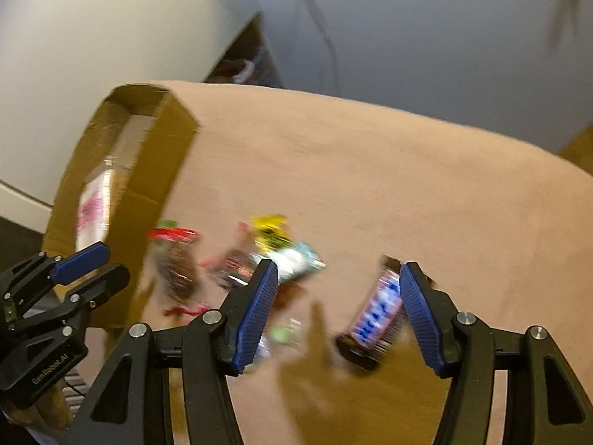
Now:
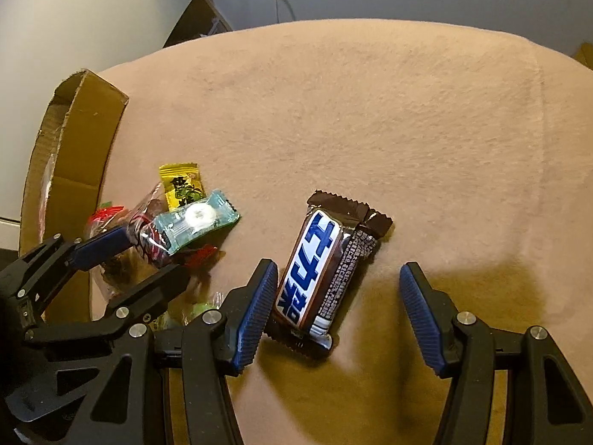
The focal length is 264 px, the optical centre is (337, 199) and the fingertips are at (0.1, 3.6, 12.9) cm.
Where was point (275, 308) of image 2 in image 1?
[350, 334]
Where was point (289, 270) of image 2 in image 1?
[364, 308]
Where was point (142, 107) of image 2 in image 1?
[218, 141]
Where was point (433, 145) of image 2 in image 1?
[463, 231]
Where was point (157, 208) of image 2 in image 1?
[251, 247]
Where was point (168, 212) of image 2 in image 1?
[256, 254]
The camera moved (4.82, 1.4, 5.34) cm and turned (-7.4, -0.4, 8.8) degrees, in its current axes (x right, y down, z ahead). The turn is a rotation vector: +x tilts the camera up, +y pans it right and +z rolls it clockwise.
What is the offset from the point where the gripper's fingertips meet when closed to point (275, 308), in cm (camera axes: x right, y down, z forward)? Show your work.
Same point in image 1: (350, 334)
Lens distortion: too large to triangulate
Depth by eye ≈ 11.0 cm
Right of the camera ≈ -2.8 cm
Down from the camera ≈ 5.0 cm
From the fingertips = (right, down, depth) - fingertips = (-2.8, 5.0, 11.0) - (0.1, 3.6, 12.9) = (-2.9, 1.4, -1.9) cm
Would closing now pinch that exact spot? maybe
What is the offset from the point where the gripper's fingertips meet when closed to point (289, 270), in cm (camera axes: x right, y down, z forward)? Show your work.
Same point in image 1: (364, 308)
Lens distortion: small
With the camera's turn undone = (364, 308) rotated by (7.4, 0.4, -8.8) degrees = (378, 265)
Shift in x = 378 - 289 = 89 px
Pixels from centre = 378 - 337 = 41 px
Depth = (focal length × move right - pixels from centre × move ahead) / shift = (264 × 4.82 - 41 × 5.34) / 89 = (1272.48 - 218.94) / 89 = 1053.54 / 89 = 11.8 cm
Right of the camera = (x - centre x) × depth / focal length = (289 - 337) × 11.8 / 264 = -2.1 cm
Down from the camera = (y - centre y) × depth / focal length = (270 - 199) × 11.8 / 264 = 3.2 cm
From the fingertips = (right, down, depth) - fingertips = (-2.1, 3.2, 11.8) - (0.1, 3.6, 12.9) = (-2.2, -0.4, -1.1) cm
Would closing now pinch that exact spot? maybe
